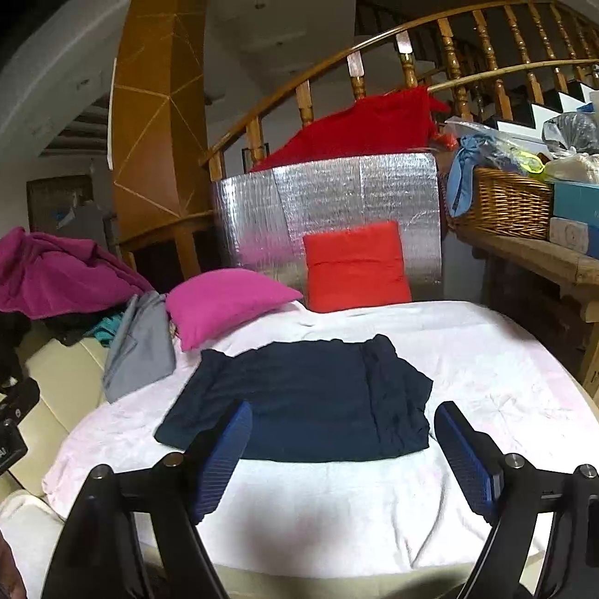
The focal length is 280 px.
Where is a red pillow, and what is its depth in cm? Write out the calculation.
Location: (355, 267)
Opposite edges: (307, 274), (403, 261)
Size in the image = √((403 - 307)² + (274 - 261)²) = 97 px
Actual size ≈ 38.6 cm
Depth = focal length · actual size / size in the image = 280 · 38.6 / 97 = 111.4 cm
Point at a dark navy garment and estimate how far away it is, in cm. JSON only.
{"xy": [337, 400], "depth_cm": 47.1}
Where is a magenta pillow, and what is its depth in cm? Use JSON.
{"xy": [214, 302], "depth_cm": 75.8}
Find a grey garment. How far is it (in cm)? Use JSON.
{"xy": [140, 358], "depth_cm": 70.8}
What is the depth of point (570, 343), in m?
0.729
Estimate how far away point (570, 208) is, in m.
0.550
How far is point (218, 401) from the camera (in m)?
0.484
